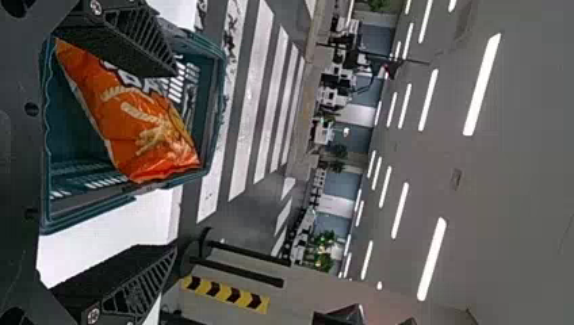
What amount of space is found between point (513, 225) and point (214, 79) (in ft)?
9.85

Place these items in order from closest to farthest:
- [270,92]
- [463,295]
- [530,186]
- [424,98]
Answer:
[530,186], [463,295], [270,92], [424,98]

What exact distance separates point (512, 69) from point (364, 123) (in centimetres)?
1155.7

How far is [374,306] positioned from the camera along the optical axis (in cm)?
272.1

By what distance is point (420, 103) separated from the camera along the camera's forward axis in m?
6.67

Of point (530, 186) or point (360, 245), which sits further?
point (360, 245)

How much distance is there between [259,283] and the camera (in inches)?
108.58

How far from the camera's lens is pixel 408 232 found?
18.000 feet

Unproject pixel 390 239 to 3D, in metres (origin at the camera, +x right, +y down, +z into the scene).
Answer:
(2.356, 1.778, 6.676)

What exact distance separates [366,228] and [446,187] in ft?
20.90

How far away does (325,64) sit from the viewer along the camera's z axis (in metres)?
6.59

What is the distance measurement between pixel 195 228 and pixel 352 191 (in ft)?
42.48

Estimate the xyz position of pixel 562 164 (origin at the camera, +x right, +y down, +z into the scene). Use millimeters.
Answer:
(2018, 25, 2133)

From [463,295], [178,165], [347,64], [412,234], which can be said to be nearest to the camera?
[178,165]

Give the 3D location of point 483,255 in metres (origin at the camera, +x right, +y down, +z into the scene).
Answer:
(1.933, 0.926, 2.858)

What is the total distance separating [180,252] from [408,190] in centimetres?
499.5

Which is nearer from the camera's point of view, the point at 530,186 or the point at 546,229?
the point at 546,229

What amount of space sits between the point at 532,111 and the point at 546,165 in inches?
23.25

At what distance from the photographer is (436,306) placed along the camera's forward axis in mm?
2886

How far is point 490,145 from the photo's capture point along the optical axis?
3.18 metres

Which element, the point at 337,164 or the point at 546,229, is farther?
the point at 337,164

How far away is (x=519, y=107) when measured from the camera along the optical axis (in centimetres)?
281.2

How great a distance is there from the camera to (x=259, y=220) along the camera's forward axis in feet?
17.00
